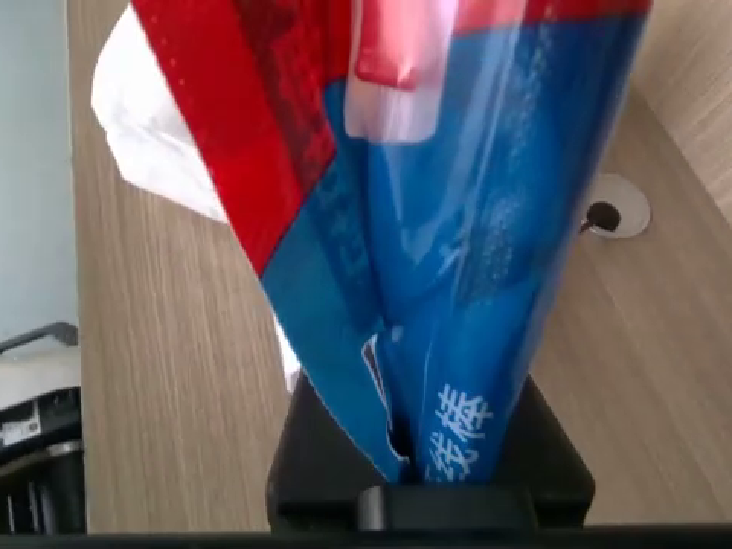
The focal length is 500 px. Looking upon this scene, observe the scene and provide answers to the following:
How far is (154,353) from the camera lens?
0.32 m

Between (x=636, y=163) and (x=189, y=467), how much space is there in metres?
0.41

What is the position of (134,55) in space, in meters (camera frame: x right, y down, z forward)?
(-0.151, -0.143, 0.319)

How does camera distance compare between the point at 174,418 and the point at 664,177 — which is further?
the point at 664,177

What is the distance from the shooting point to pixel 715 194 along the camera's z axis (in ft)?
1.23

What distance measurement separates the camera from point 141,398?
0.31m

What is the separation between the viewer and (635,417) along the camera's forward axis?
0.33 m

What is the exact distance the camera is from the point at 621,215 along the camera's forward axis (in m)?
0.40

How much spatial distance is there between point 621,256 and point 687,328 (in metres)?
0.07

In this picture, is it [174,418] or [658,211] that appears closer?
[174,418]

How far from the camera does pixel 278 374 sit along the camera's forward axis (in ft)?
1.06

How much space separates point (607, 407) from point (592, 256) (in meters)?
0.11

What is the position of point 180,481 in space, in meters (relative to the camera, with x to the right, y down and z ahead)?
(-0.110, 0.123, 0.293)

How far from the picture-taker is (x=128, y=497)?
28.7 cm

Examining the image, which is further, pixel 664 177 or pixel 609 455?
pixel 664 177

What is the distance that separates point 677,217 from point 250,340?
33.7 cm

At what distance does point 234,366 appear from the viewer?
12.77 inches

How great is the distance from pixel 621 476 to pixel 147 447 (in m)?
0.29

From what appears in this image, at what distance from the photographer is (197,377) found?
1.049ft

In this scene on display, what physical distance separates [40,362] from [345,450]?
99.8 cm

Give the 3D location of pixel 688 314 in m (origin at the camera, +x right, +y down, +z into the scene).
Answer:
(0.231, 0.029, 0.363)
